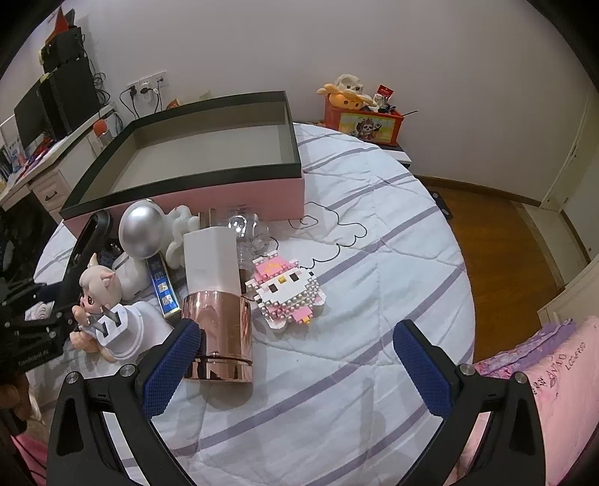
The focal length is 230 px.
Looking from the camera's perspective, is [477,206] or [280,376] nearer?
[280,376]

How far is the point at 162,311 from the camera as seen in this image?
0.469 feet

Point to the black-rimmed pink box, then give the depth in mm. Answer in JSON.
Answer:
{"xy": [187, 190], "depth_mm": 182}

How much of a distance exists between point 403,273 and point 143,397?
190 millimetres

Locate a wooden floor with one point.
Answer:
[497,231]

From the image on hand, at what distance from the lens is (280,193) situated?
19.3 cm

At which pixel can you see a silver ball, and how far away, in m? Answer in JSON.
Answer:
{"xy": [142, 231], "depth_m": 0.148}

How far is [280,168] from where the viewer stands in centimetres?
17.9

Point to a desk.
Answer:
[45, 168]

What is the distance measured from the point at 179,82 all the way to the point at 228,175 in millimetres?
1105

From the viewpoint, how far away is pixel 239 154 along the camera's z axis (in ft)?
0.904

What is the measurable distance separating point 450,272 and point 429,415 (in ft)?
0.416

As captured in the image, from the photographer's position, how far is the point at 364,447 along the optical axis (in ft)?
0.337

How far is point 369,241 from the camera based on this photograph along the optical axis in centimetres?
19.7

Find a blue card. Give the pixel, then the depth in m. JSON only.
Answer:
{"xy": [163, 284], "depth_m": 0.156}

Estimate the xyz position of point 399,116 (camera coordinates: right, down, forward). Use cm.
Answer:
(45.6, -61.7, 80.2)

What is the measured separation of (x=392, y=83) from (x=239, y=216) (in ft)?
3.932

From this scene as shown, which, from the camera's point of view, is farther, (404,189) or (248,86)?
(248,86)

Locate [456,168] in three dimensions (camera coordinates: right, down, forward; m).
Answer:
(1.162, -0.637, 1.273)

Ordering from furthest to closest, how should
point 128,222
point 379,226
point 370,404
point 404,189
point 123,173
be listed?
point 123,173 > point 404,189 > point 379,226 > point 128,222 > point 370,404

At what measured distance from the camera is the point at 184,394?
123 mm

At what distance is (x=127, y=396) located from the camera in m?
0.048
